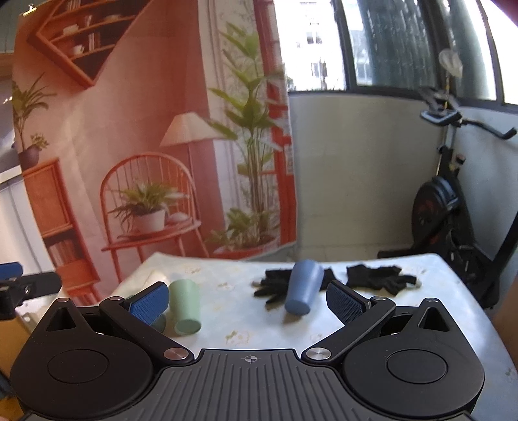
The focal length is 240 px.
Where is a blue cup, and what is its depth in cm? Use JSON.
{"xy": [306, 278], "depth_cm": 46.3}
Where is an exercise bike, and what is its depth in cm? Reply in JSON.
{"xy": [441, 222], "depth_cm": 90.3}
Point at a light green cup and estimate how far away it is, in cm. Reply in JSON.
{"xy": [184, 293], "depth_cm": 45.6}
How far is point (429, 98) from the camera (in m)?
0.78
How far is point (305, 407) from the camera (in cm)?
3.9
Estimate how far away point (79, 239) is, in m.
0.83
